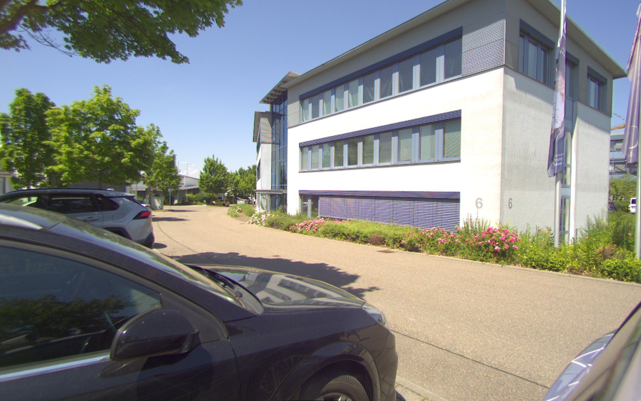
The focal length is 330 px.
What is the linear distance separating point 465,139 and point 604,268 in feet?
22.9

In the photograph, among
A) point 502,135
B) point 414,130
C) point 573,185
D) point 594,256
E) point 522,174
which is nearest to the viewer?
point 594,256

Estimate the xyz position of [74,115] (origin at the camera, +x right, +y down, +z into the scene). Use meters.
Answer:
(-14.83, -4.80, 20.35)

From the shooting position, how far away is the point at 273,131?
32.3 m

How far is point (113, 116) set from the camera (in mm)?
21974

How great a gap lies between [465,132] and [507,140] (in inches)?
62.6

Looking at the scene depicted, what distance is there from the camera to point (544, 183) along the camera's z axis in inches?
555

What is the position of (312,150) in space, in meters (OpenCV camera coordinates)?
(-0.22, -2.96, 22.32)

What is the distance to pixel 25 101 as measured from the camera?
21765 mm

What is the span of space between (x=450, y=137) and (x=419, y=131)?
1625 millimetres

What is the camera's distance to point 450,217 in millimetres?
13913

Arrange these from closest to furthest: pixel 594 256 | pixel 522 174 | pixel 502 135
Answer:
pixel 594 256 < pixel 502 135 < pixel 522 174

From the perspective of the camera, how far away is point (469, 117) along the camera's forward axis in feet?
42.8

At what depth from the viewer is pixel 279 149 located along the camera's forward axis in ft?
97.9

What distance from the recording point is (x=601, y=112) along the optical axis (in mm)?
18209

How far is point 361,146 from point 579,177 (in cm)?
1087

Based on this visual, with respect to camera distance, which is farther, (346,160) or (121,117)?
(121,117)

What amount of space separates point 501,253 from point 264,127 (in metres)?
26.5

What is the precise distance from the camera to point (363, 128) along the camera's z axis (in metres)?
17.9

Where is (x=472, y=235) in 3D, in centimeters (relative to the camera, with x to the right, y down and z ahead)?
(451, 108, 959)

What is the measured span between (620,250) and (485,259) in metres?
2.86

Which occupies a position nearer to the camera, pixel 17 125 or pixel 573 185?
pixel 573 185
